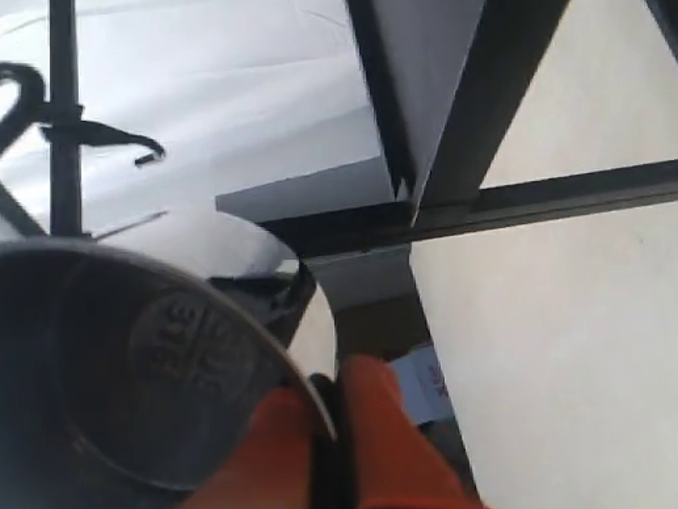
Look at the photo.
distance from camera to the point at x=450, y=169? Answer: 21.6 centimeters
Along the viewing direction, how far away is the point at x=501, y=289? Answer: 67.1 centimeters
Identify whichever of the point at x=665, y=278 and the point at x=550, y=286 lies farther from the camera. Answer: The point at x=550, y=286
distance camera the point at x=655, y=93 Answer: 36.8 centimeters
